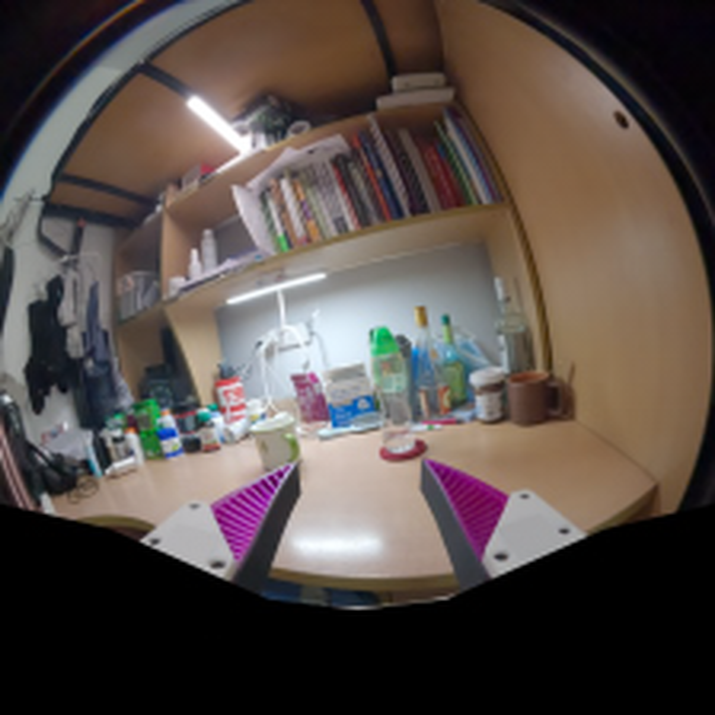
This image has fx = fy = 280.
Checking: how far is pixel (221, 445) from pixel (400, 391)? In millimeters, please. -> 568 mm
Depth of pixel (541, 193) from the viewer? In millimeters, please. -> 360 mm
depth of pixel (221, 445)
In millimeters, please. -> 723 mm
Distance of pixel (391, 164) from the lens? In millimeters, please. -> 529 mm
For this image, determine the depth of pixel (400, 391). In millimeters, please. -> 483 mm
